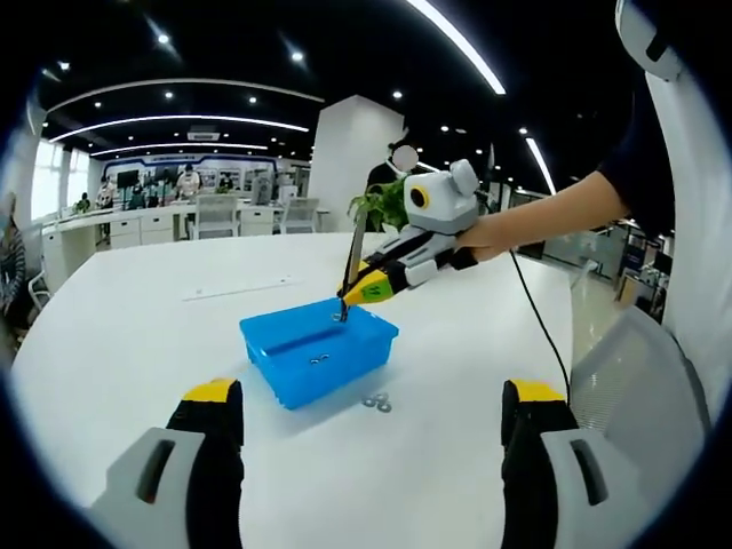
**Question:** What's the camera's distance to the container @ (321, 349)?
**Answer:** about 1.0 ft

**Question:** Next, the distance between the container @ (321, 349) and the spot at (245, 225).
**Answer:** about 8.2 ft

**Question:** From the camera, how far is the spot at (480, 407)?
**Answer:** about 0.8 ft

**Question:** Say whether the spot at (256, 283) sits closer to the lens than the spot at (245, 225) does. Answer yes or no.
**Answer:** yes

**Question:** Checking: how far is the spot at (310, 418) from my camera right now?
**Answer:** about 0.7 ft

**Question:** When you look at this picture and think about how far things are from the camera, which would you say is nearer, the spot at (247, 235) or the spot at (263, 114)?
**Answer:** the spot at (247, 235)

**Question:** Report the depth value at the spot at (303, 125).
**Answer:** about 13.9 ft

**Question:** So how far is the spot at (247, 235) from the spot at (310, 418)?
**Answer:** about 8.6 ft

